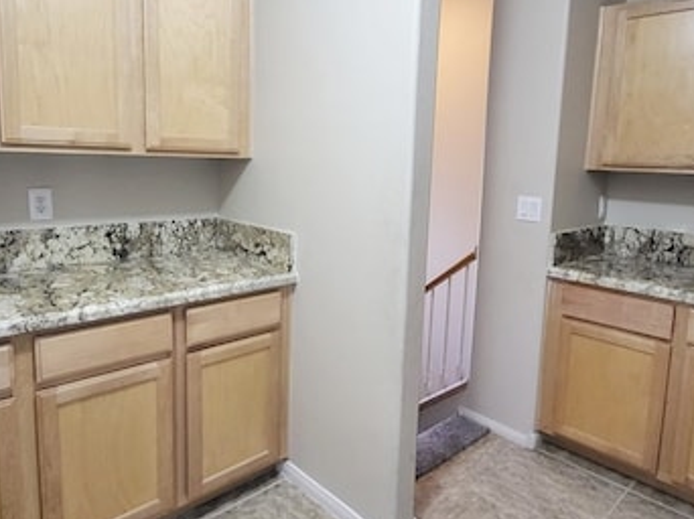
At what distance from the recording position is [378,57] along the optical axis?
1.62m

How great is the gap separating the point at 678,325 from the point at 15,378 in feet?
7.57

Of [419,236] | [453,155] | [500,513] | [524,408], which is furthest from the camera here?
[453,155]

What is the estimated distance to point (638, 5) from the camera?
87.2 inches

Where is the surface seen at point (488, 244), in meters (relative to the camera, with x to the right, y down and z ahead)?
(0.72, -0.08, 2.58)

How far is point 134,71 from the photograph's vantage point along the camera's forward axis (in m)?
1.82

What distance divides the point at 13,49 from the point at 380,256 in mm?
1324

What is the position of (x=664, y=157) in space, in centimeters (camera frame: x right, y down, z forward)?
(140, -45, 221)

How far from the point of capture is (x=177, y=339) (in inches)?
69.6

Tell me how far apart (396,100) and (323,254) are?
637 millimetres

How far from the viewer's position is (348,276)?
184 cm

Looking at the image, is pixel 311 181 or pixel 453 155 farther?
pixel 453 155

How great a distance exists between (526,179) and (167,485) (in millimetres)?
1954

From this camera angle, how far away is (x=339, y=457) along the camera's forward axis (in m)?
1.97

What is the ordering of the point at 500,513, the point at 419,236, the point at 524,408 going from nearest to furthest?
the point at 419,236
the point at 500,513
the point at 524,408

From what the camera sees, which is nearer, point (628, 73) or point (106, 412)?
point (106, 412)

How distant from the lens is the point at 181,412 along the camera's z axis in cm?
183

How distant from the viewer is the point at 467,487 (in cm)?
221

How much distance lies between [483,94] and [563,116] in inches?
61.1

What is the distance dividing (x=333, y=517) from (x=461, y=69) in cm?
316

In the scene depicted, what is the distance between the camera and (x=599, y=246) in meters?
2.65

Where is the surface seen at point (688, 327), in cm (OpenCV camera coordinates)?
(133, 26, 199)

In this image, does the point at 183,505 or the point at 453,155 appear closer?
the point at 183,505
